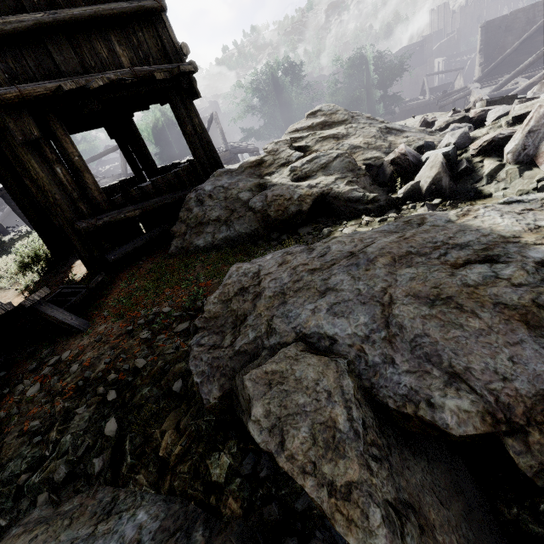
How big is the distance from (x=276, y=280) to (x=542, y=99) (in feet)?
15.8

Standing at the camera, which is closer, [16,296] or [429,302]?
[429,302]

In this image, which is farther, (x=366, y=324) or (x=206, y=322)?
(x=206, y=322)

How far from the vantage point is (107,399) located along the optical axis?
242 cm

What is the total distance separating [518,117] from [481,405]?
187 inches

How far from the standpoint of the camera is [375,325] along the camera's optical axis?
140 cm

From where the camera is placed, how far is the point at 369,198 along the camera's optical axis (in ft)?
13.0

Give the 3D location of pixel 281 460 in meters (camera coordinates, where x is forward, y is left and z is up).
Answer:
(1.12, -0.04, -0.78)

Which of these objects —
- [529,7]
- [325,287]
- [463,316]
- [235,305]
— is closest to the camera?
[463,316]

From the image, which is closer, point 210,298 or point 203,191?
point 210,298

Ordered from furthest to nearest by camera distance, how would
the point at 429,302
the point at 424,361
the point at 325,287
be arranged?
1. the point at 325,287
2. the point at 429,302
3. the point at 424,361

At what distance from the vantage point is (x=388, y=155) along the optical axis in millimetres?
4805

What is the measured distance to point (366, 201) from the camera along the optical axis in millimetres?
4000

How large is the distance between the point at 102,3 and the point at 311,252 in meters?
6.15

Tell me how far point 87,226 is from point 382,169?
204 inches

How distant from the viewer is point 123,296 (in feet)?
13.4

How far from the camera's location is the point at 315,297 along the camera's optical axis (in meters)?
1.71

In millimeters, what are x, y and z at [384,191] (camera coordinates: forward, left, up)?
(4316, -1787, 1275)

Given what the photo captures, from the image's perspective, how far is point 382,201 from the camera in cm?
386

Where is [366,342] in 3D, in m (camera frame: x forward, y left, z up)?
(1.36, -0.47, -0.35)

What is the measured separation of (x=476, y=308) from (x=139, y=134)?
952 centimetres

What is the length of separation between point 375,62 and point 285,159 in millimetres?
34614

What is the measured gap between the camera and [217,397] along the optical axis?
168 centimetres
